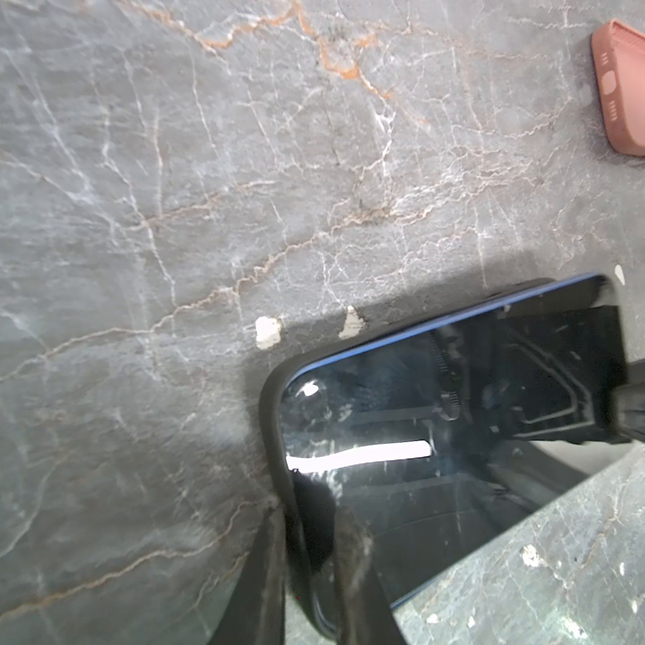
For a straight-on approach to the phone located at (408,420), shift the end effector three centimetres to the right and one centimetre up.
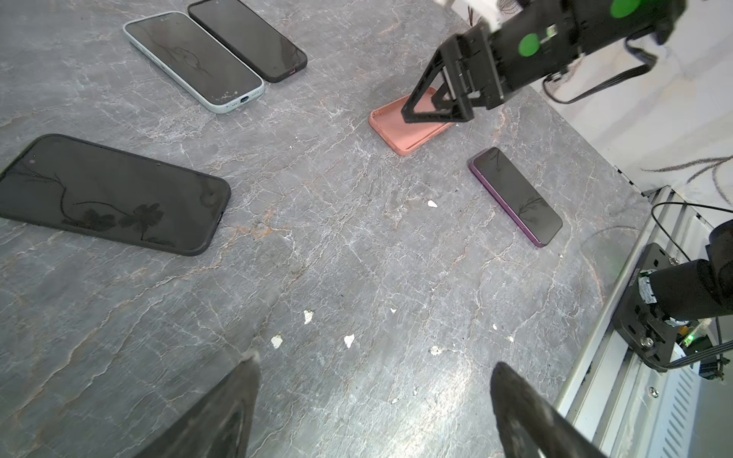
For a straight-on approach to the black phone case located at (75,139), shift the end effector twenty-six centimetres to the left and five centimetres up.
